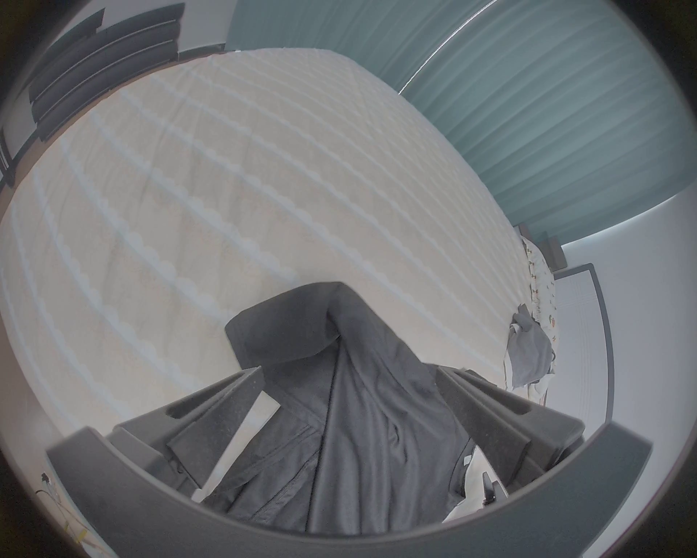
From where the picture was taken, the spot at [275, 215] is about 21.9 centimeters away.
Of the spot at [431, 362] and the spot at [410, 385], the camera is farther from the spot at [431, 362].
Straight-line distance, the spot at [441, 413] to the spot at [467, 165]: 105.9 centimeters.
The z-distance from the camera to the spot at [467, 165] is 77.4 centimeters.
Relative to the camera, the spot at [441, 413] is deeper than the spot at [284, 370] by 7.7 centimeters.
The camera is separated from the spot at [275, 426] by 15.2 centimeters.
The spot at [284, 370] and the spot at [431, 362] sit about 23.3 centimeters from each other.
